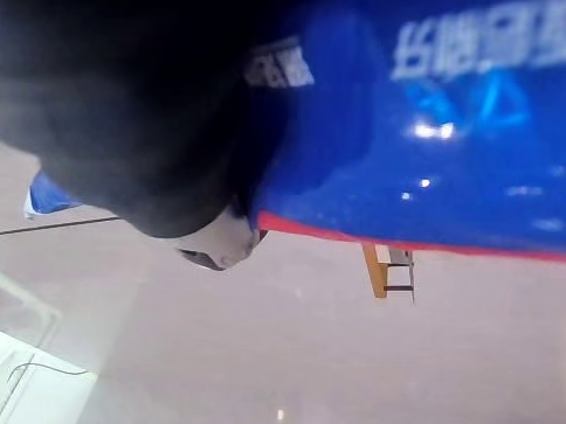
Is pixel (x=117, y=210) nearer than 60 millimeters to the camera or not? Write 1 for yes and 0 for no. 0
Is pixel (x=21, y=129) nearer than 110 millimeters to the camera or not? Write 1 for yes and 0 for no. 1
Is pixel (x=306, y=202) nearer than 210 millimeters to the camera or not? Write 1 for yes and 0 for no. 1
